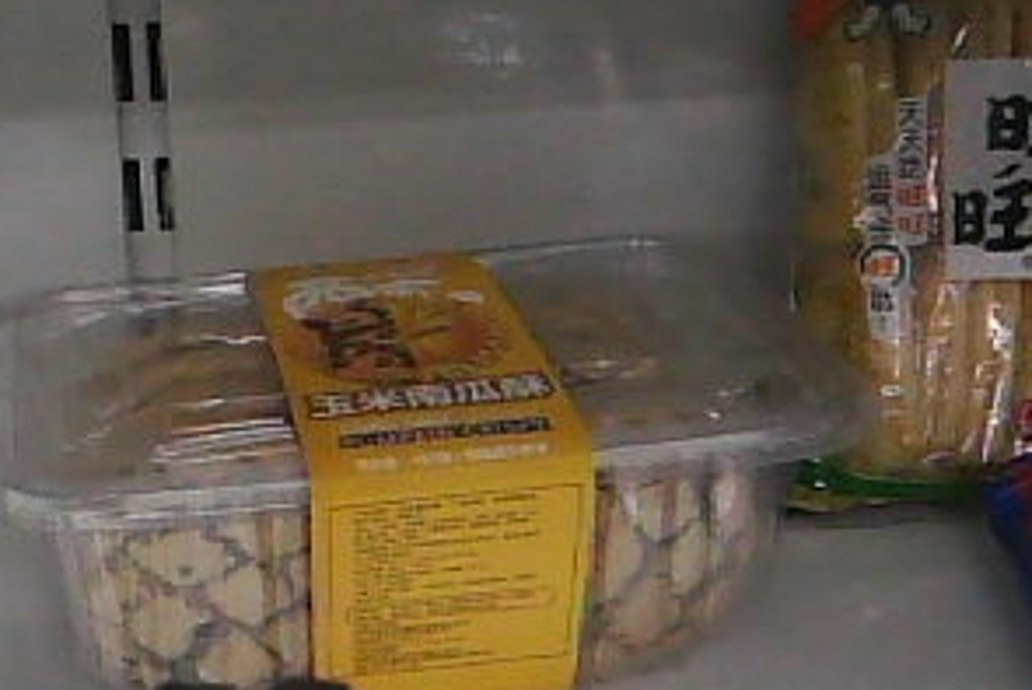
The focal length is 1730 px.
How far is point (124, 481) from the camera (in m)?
0.470
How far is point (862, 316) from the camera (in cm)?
61.0
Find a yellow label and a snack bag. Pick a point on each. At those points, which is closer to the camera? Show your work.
Yellow label: pixel (446, 439), depth ≈ 47.5 cm
Snack bag: pixel (981, 239), depth ≈ 60.8 cm
Compare the depths: 47.5 < 60.8
Closer: yellow label
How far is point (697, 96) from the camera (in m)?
0.657
